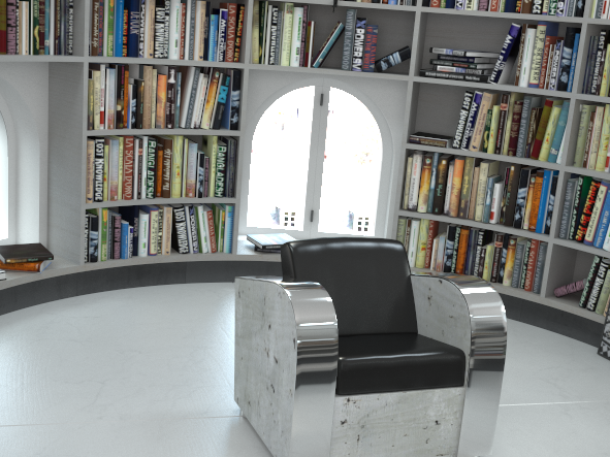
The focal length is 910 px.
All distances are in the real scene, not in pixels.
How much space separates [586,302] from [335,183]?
27.0m

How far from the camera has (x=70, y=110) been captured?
4.81m

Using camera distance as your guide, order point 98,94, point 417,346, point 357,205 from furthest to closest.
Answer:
point 357,205 > point 98,94 > point 417,346

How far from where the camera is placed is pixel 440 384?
328cm

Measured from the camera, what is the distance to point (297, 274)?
3.52 meters

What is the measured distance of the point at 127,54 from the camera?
4949 millimetres

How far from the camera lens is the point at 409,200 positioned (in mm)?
5347

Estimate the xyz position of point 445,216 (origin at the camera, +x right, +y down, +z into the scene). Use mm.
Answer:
(809, -70, 5313)

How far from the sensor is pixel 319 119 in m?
5.73

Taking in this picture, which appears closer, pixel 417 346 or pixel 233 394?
pixel 417 346

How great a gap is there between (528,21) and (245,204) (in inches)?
79.9

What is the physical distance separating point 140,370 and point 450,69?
245cm

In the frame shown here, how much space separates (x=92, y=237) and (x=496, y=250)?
2260 mm

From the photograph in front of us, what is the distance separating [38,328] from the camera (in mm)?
4408

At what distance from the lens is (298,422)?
10.1 feet

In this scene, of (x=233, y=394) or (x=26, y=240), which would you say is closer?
(x=233, y=394)

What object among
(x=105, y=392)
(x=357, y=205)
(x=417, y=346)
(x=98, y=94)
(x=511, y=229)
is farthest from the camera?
(x=357, y=205)

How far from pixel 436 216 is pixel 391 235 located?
29cm

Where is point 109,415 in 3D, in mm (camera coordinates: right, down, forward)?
(-765, 733, 3546)

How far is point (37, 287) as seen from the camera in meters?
4.72

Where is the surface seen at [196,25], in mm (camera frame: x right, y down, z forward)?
(-600, -1123, 5073)

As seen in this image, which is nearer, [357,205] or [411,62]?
[411,62]

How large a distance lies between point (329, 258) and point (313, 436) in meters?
0.78
